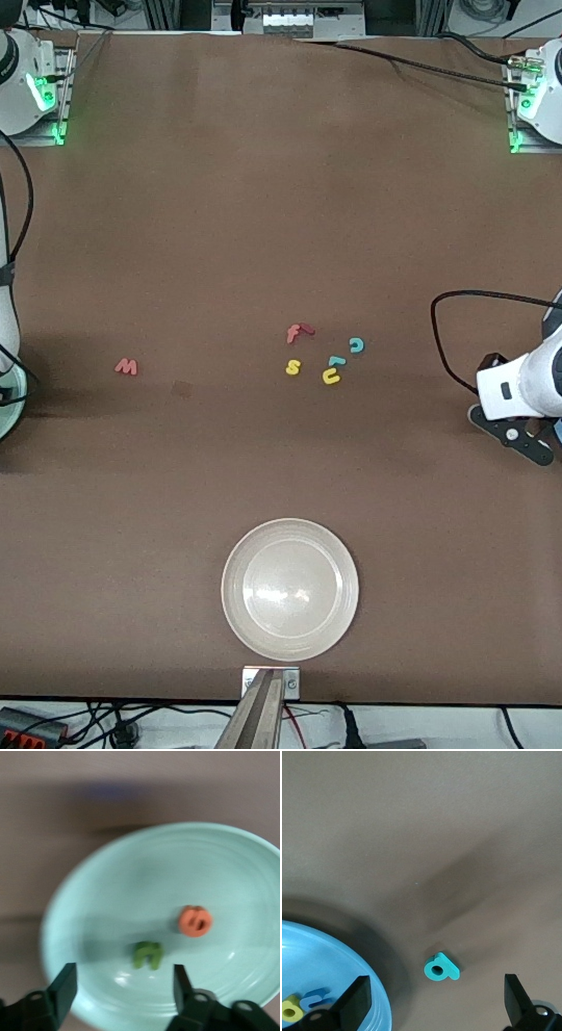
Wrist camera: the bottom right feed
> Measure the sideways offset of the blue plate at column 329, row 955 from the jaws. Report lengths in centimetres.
left by 10.1cm
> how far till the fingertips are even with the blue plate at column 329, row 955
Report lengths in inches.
about 1.5in
